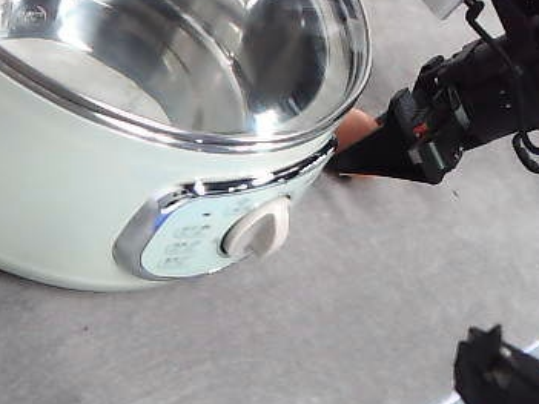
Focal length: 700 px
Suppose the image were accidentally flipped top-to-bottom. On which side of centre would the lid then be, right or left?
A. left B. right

A

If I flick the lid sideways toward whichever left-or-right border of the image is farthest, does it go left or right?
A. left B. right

B

